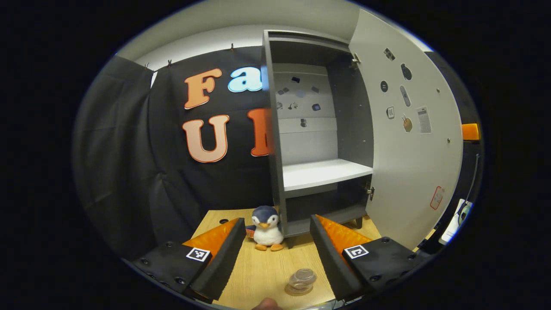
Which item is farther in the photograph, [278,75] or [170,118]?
[170,118]

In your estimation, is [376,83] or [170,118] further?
[170,118]

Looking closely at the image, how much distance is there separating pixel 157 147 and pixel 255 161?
0.694m

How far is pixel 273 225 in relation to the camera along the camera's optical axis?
1.503 feet

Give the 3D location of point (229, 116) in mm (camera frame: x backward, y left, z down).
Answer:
(-777, 273, -284)

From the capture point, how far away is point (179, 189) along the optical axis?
31.60 inches

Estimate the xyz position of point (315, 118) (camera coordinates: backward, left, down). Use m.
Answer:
(-0.652, -0.208, -0.224)

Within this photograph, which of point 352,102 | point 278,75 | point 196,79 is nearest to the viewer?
point 352,102

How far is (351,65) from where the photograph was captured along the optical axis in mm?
400

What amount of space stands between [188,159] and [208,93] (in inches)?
20.15

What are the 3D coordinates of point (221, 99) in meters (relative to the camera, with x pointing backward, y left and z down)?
(-0.757, 0.335, -0.416)

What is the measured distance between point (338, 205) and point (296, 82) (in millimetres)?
715

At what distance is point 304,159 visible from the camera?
2.215ft

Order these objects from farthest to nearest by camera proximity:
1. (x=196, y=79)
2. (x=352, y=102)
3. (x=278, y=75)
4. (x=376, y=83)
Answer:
(x=196, y=79) > (x=278, y=75) > (x=352, y=102) > (x=376, y=83)

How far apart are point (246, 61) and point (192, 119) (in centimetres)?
60.7

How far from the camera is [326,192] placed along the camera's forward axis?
0.661 meters

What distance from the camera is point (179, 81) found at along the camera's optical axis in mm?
678

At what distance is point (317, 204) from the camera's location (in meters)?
0.559

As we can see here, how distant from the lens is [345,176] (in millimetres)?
392

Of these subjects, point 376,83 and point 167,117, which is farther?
point 167,117

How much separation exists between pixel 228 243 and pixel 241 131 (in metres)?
0.768

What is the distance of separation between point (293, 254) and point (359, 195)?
0.391 m

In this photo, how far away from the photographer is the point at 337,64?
19.50 inches
